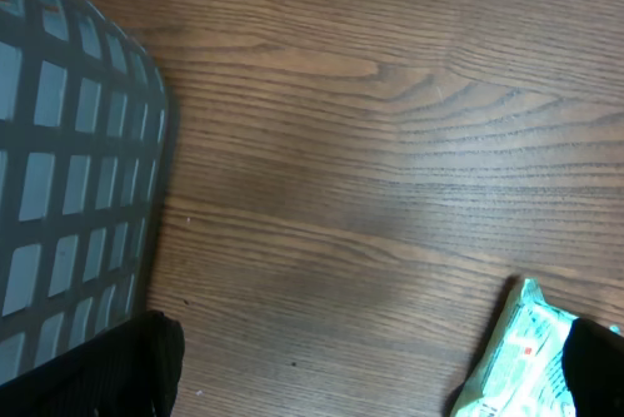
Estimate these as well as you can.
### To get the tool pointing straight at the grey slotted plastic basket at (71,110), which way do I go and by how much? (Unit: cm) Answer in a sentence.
That's 12.1 cm left and 3.0 cm up.

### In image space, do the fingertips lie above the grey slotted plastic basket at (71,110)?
No.

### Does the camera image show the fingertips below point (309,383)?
No.

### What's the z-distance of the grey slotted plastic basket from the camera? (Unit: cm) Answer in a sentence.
It's roughly 16.5 cm from the lens.

